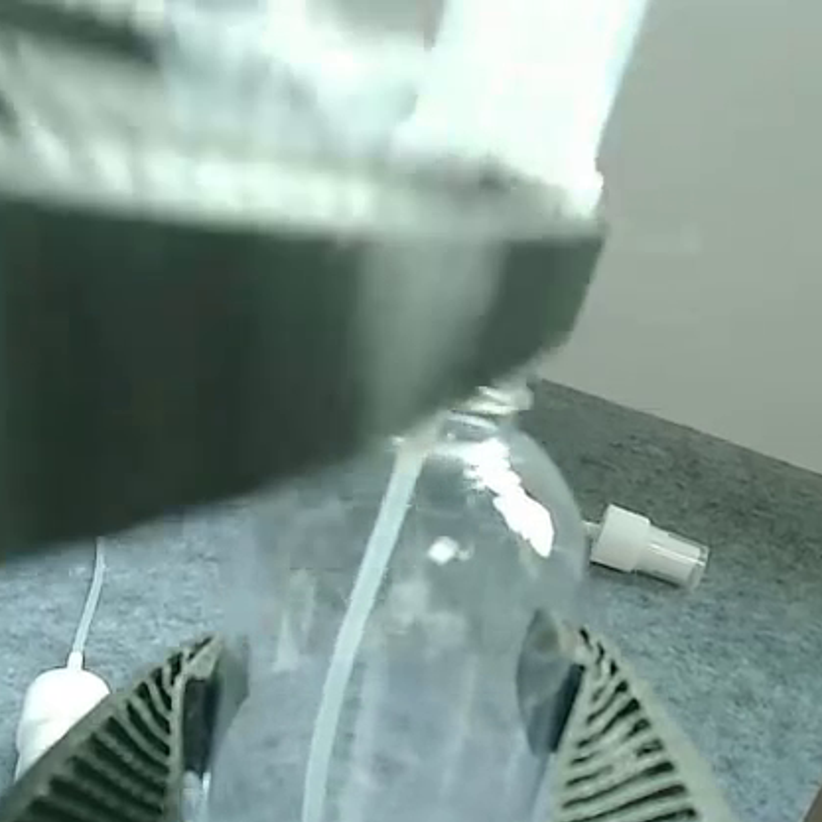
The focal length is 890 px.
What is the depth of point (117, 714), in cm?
10.1
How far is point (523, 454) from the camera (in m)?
0.10
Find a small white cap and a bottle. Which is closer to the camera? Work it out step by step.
Small white cap: pixel (631, 543), depth ≈ 33.9 cm
Bottle: pixel (456, 700), depth ≈ 10.5 cm
Depths: 10.5 < 33.9
Closer to the camera: bottle
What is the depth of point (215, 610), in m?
0.30
